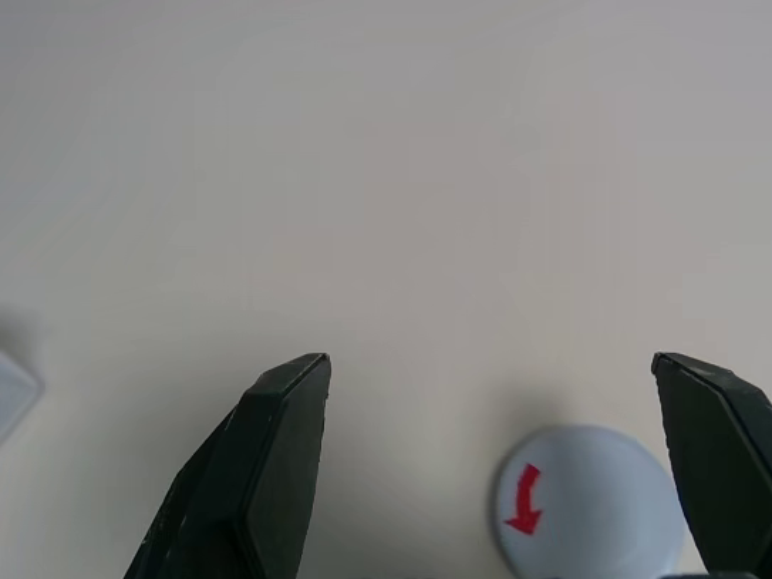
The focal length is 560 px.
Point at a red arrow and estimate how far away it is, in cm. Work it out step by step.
Location: (529, 480)
Edge pixels: (519, 531), (538, 470)
Size in pixels = sqrt((538 - 519)**2 + (531 - 470)**2) = 64 px
Actual size ~ 1.8 cm
Depth = focal length * actual size / size in pixels = 560 * 1.8 / 64 = 15.8 cm
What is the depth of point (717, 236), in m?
0.207
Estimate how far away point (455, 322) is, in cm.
19.3
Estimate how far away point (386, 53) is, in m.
0.287
